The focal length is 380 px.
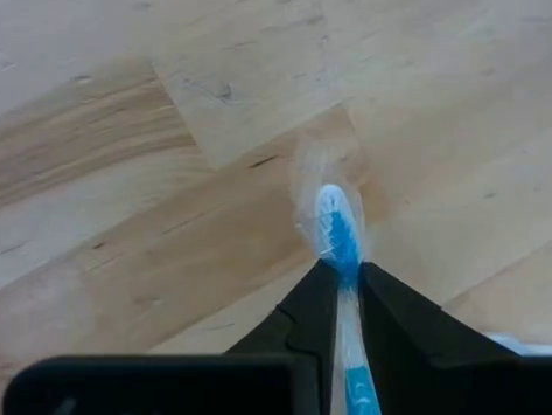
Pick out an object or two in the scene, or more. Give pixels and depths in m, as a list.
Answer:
- wrapped blue-and-white toothbrush (337, 244): 0.132 m

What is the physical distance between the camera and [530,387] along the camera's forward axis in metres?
0.033

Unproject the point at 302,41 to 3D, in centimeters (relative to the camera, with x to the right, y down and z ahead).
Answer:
(0.9, -5.3, 12.0)

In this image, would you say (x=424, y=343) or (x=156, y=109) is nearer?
(x=424, y=343)

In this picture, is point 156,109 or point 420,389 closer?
point 420,389

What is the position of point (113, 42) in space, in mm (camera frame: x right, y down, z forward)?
(-48, -49, 117)

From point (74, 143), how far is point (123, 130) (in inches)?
0.59

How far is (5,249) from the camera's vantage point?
0.127 meters

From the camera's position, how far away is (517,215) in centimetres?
13.8

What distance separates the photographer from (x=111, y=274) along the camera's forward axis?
131 millimetres

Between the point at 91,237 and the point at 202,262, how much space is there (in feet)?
0.118

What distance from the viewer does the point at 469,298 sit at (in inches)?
5.62

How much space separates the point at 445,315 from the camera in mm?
70

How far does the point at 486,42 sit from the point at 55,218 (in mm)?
155

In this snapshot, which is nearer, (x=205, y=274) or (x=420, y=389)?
(x=420, y=389)

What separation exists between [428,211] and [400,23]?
0.065 metres

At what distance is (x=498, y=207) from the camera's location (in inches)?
5.37

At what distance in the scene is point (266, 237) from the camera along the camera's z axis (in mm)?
132
